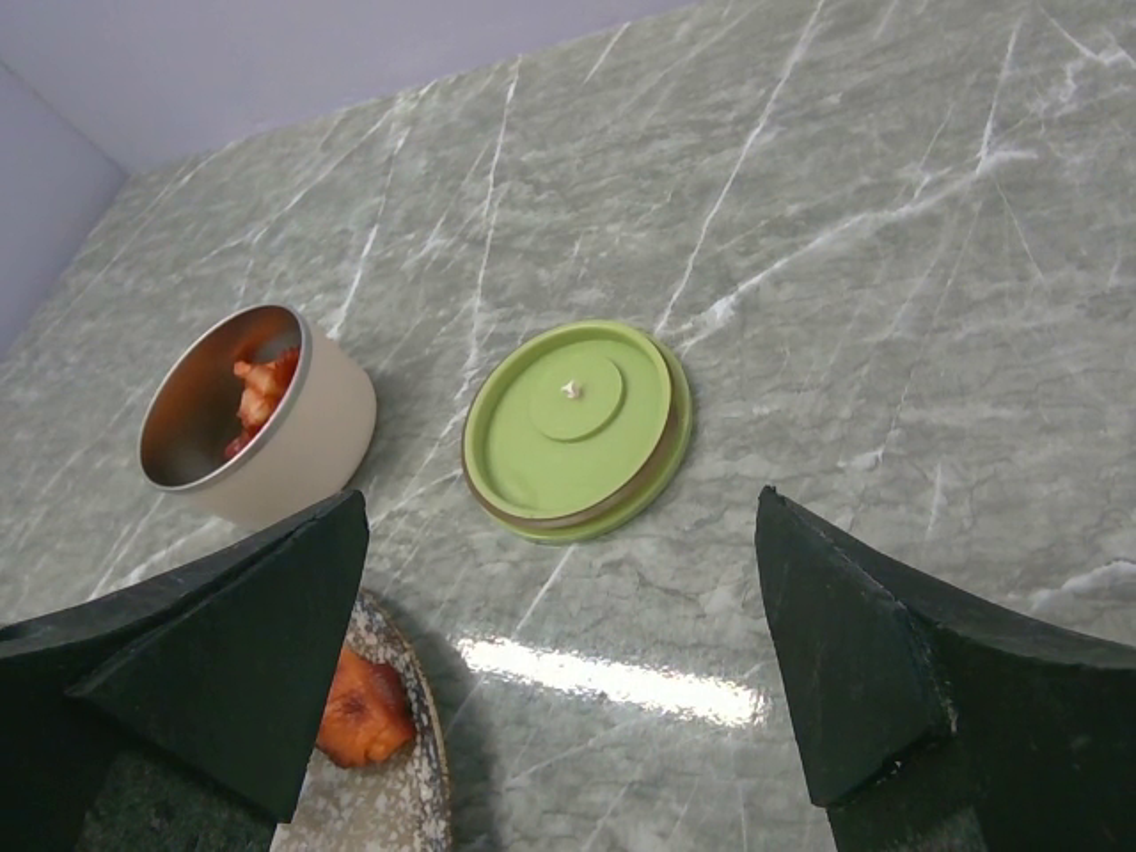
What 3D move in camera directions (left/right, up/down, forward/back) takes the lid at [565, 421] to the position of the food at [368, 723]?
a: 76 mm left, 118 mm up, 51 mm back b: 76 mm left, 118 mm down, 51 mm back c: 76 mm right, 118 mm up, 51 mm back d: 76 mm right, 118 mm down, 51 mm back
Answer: b
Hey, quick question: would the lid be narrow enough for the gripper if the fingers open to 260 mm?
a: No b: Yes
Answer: b
